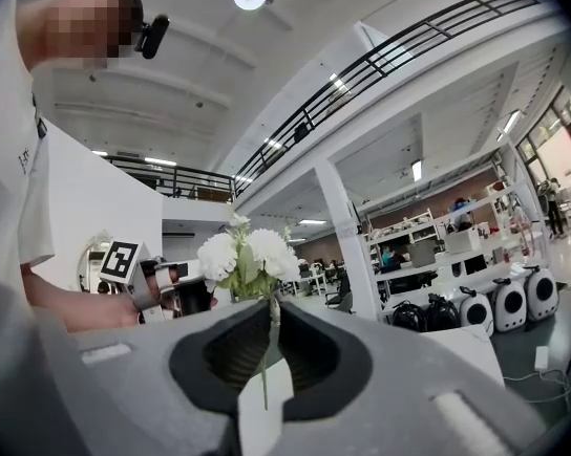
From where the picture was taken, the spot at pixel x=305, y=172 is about 2.2 m away.
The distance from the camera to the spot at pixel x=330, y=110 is 2.2 m.
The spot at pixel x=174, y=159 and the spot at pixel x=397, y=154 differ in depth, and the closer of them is the spot at pixel x=397, y=154.
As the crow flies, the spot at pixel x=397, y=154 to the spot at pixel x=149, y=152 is 7.5 m.
